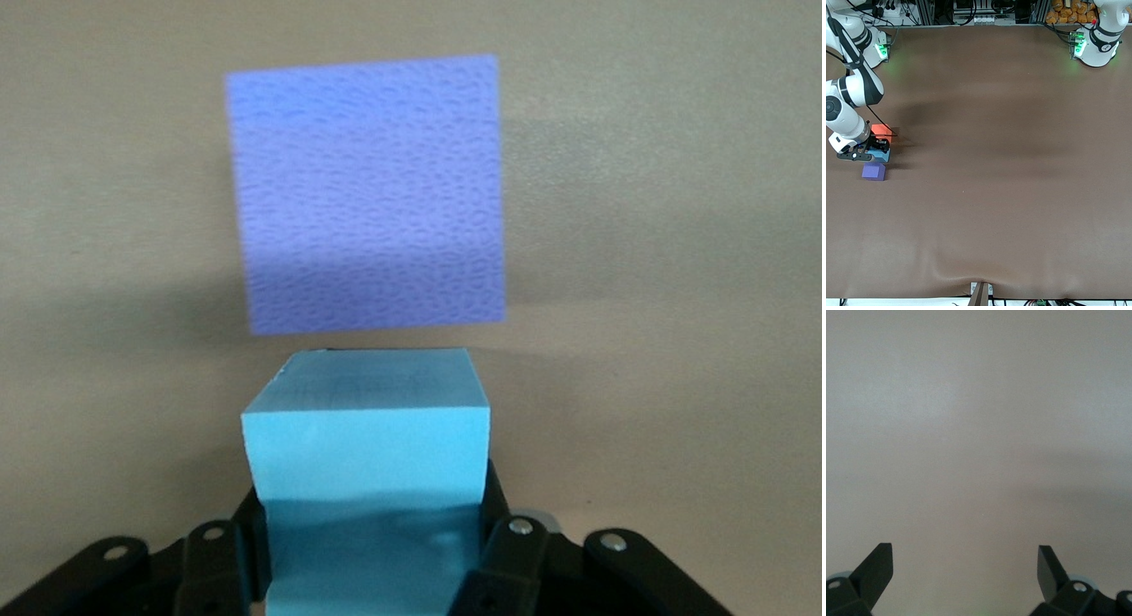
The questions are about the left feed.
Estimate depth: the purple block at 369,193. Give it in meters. The purple block at 369,193 appears at a camera distance of 0.109 meters.
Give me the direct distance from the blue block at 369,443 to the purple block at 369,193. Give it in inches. The blue block at 369,443 and the purple block at 369,193 sit about 2.3 inches from each other.
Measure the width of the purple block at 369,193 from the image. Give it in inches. The purple block at 369,193 is roughly 2.3 inches across.
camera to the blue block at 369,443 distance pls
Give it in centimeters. The depth of the blue block at 369,443 is 12.1 centimeters.
